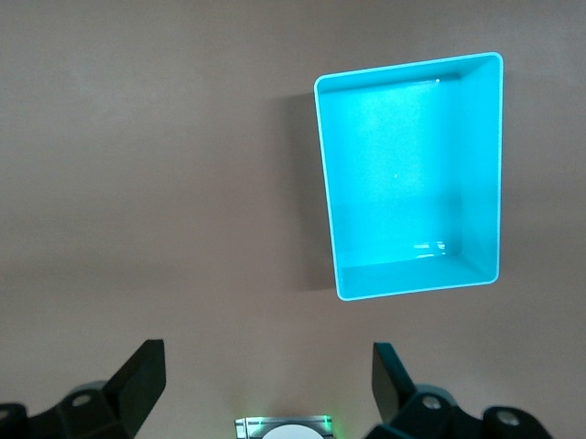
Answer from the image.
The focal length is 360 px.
[request] How far is point x=45, y=241 from point x=244, y=18 (mm)? Roughly is fine. Return JSON.
[reply] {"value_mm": 505}
[request] i need the depth for point x=358, y=33
Report lengths in mm. Roughly is fine. Return JSON.
[reply] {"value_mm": 528}
[request] What distance is point x=477, y=124 from the camera at (mm)? Roughly is fine. Return JSON.
[reply] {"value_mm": 514}
[request] Kindly provide the distance between point x=350, y=14 and point x=523, y=130. Report lengths in mm. Roughly is fine. Return JSON.
[reply] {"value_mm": 328}
[request] Judge whether point x=350, y=14 lies more than 850 mm away from the camera. Return JSON.
[reply] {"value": false}
[request] what depth is point x=523, y=130 at
Report lengths in mm. Roughly is fine. Return JSON.
[reply] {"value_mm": 560}
